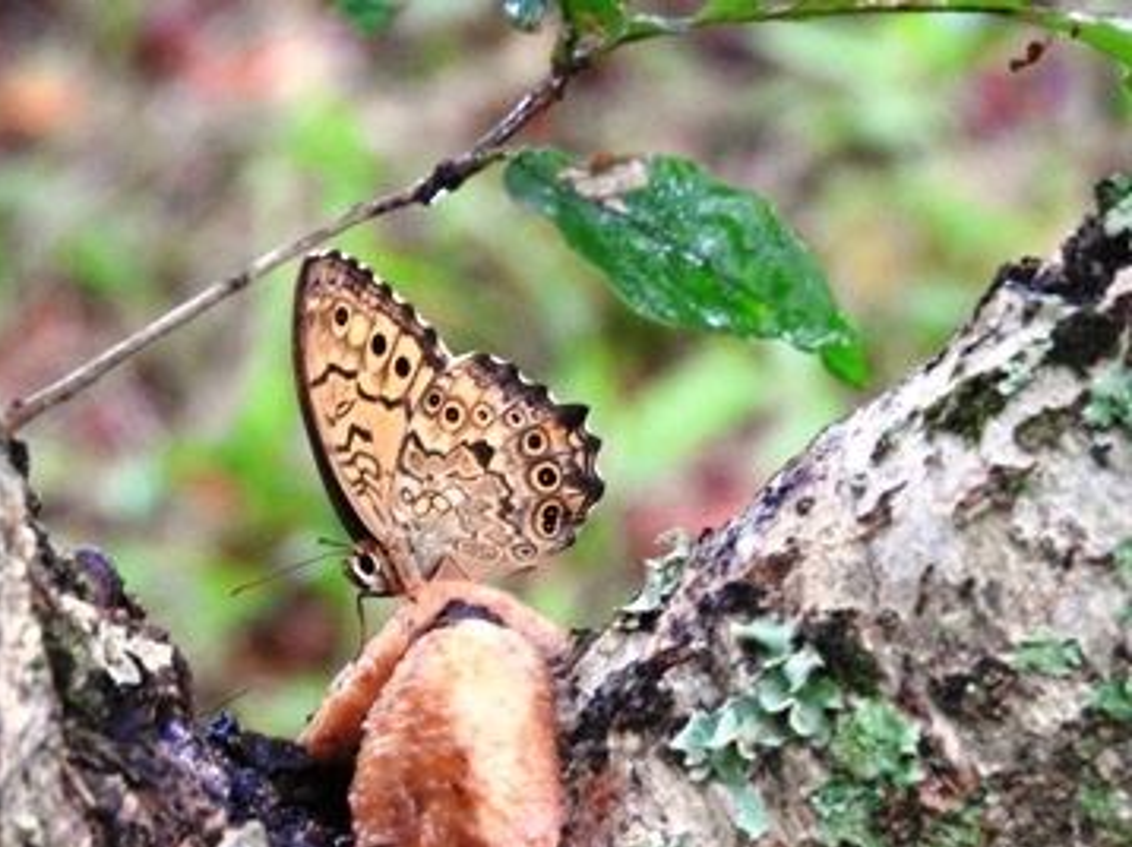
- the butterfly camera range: 337 millimeters
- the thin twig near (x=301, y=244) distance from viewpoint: 290 millimeters
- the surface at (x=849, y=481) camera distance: 282 millimeters
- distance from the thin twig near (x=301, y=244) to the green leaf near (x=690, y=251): 45 millimeters
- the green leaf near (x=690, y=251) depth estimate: 309 millimeters
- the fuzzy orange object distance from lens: 290 millimeters
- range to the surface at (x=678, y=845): 283 millimeters
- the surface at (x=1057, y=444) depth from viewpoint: 269 millimeters
